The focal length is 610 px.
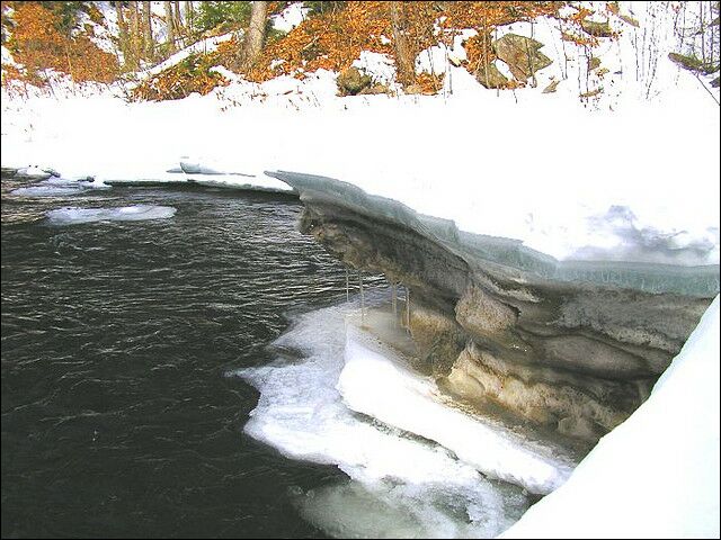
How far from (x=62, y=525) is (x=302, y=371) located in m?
3.36

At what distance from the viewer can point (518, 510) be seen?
4.25 m

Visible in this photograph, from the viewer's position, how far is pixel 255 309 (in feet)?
26.1

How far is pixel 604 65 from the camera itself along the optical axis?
919 centimetres

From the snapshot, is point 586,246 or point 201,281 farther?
point 201,281

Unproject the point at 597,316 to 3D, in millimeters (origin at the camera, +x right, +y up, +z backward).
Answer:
(1670, -329, -4301)

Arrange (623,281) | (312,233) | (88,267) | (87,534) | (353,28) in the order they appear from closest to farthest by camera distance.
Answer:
(87,534)
(623,281)
(312,233)
(88,267)
(353,28)

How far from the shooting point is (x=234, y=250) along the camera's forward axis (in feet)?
32.9

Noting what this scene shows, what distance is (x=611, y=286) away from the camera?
3986 mm

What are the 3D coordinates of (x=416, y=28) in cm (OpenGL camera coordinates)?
(77, 332, -838)

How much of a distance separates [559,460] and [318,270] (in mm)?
5762

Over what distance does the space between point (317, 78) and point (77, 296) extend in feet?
34.4

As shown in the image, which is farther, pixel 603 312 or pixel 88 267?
pixel 88 267

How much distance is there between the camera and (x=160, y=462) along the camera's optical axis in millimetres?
4566

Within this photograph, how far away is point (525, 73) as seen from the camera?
34.7 feet

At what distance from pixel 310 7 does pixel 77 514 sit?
14162 millimetres

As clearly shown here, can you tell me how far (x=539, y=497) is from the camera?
440cm

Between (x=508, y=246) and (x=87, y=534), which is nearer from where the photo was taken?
(x=87, y=534)

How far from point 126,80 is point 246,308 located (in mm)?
3119

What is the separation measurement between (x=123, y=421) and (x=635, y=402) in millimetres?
4096

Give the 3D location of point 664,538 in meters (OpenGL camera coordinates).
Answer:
(1.38, -1.22, -2.77)

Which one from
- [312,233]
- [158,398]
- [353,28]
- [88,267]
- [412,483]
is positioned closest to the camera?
[412,483]

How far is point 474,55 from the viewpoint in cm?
1044
